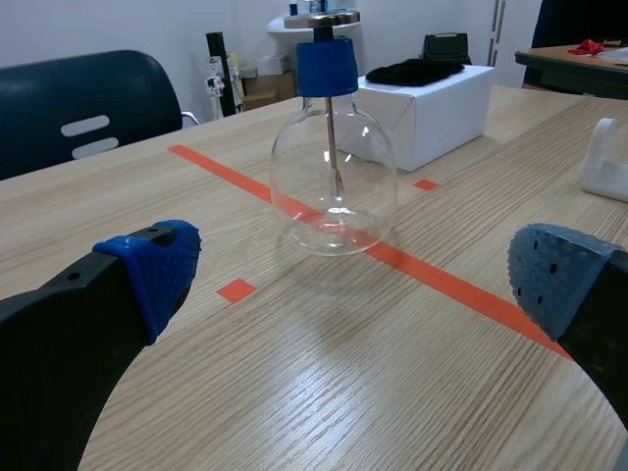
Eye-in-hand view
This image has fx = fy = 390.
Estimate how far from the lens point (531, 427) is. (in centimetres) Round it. The camera is 17 centimetres from point (531, 427).
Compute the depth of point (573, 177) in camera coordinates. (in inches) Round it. About 15 inches.
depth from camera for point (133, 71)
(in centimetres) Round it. Around 90 centimetres.
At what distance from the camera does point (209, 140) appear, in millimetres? Point (209, 140) sits about 535 millimetres away.
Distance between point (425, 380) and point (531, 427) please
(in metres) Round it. I get 0.05 metres.
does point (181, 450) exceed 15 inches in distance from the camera no
